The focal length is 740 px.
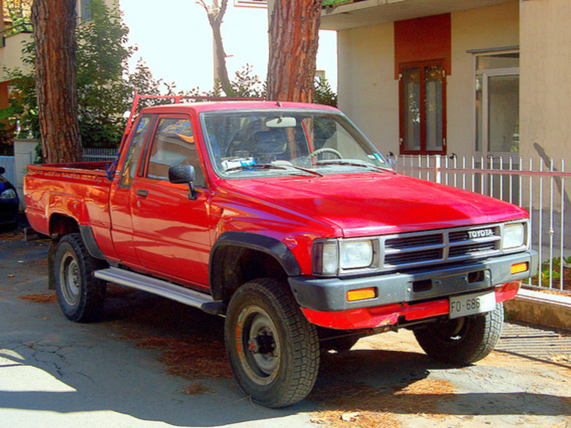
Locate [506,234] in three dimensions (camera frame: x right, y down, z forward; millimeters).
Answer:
(1533, 145, 5158)

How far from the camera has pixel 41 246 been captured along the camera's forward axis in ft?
42.9

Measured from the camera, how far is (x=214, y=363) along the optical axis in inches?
236

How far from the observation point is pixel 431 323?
5383 millimetres

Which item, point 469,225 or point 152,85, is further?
point 152,85

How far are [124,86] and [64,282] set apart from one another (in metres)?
10.8

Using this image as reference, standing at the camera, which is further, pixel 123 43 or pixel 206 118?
pixel 123 43

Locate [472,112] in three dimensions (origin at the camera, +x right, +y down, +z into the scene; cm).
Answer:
(321, -174, 1273)

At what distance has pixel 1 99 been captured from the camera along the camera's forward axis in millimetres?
29587

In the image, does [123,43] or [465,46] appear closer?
[465,46]

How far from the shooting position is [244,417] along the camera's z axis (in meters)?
4.77

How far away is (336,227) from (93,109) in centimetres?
1406

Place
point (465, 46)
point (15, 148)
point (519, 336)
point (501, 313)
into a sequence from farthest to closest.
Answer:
point (15, 148) > point (465, 46) > point (519, 336) > point (501, 313)

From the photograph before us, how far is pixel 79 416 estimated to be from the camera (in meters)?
4.80

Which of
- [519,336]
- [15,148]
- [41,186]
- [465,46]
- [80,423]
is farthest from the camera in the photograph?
[15,148]

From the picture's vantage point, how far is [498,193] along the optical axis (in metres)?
11.6

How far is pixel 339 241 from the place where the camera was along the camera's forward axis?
4.41m

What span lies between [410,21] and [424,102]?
1513mm

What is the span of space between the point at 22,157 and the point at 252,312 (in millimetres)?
14215

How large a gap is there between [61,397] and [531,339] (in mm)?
3977

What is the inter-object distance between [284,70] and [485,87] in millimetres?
5133

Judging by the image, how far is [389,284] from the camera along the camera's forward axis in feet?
14.7

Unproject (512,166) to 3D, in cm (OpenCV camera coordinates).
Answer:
(378, -80, 1233)
